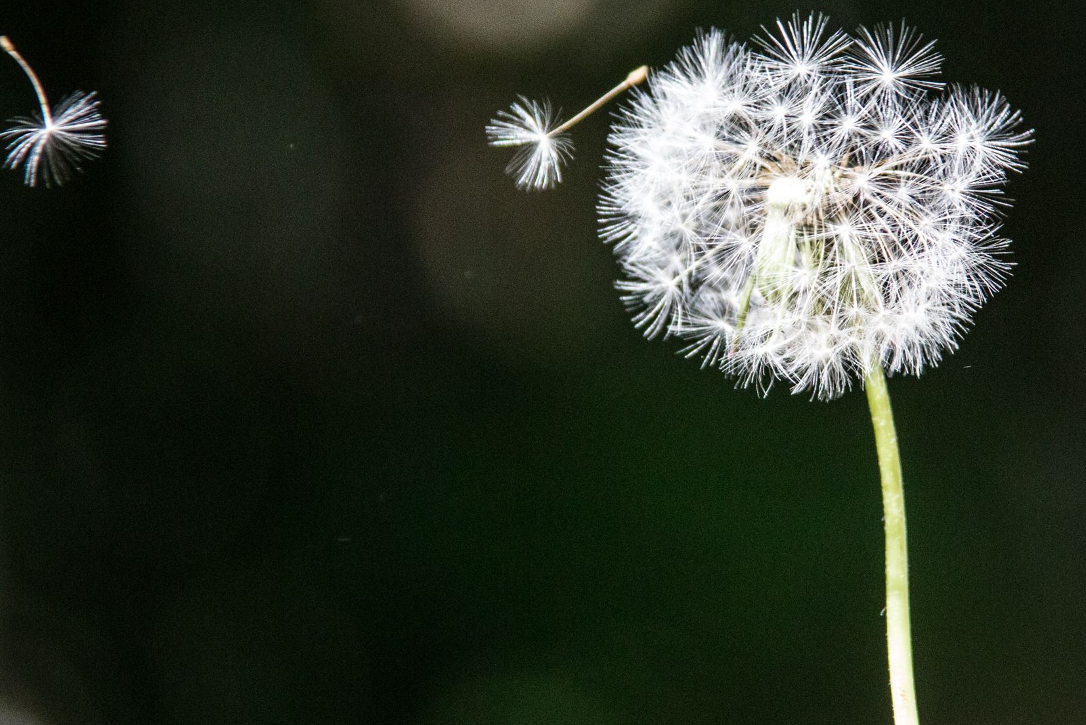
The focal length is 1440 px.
- the floating dandelion seed at [543, 136] tip-to-tip length (centimeters): 2.0
- the white fluffy seed head at [809, 202] width, estimated (centimeters): 4.1
- farther from viewpoint the white fluffy seed head at [809, 202] vs the floating dandelion seed at [543, 136]: floating dandelion seed
